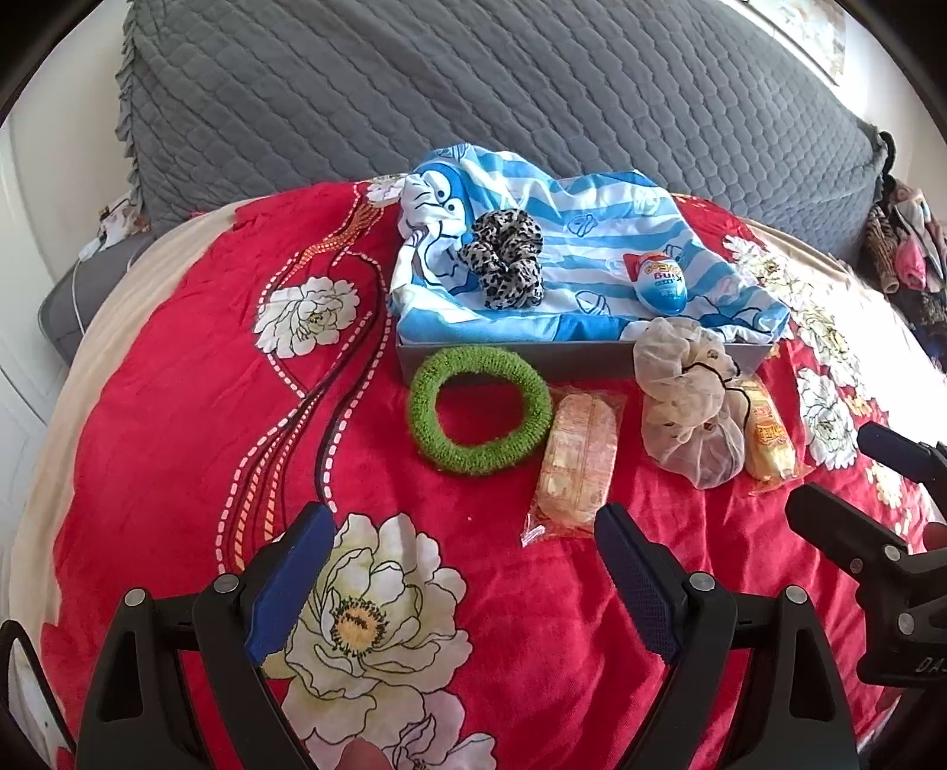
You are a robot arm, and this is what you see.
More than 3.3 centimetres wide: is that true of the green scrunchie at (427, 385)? yes
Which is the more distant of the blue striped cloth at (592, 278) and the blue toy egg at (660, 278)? The blue striped cloth.
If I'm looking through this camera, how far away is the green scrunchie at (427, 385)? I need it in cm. About 19.5 centimetres from the camera.
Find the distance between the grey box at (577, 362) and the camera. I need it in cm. 23.0 centimetres.
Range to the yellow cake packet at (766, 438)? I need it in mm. Roughly 183 millimetres from the viewpoint.
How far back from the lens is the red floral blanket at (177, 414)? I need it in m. It's roughly 0.198 metres from the lens.
